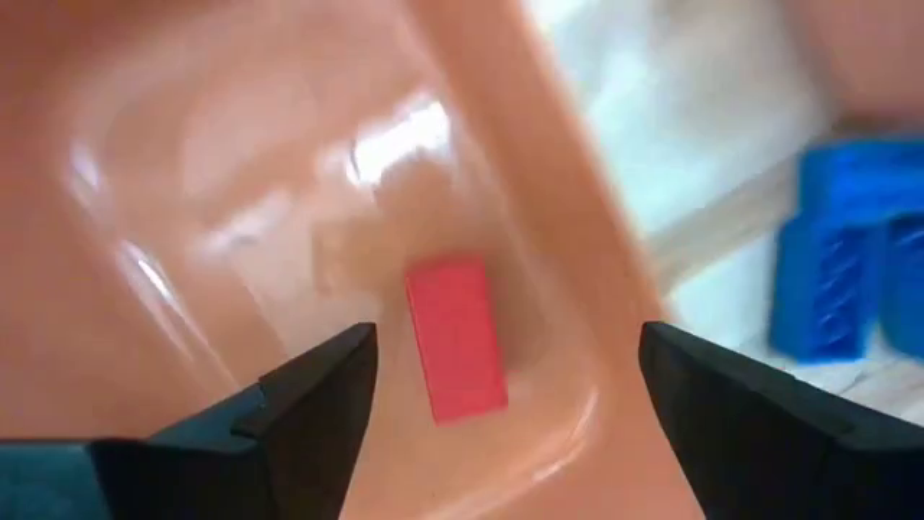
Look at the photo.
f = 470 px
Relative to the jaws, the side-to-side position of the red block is 1.4 cm to the left.
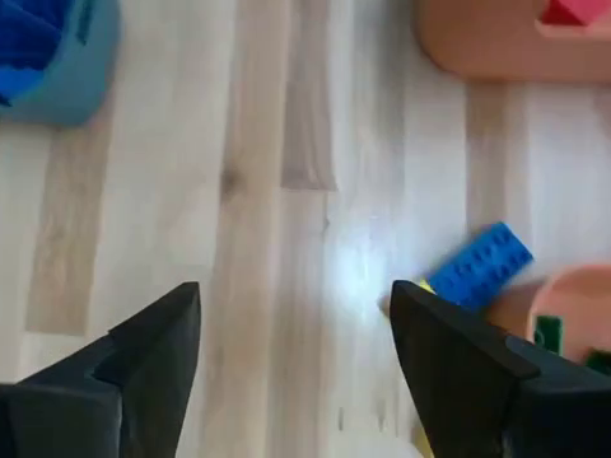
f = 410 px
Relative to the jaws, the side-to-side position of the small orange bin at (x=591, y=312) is 21.2 cm to the right.
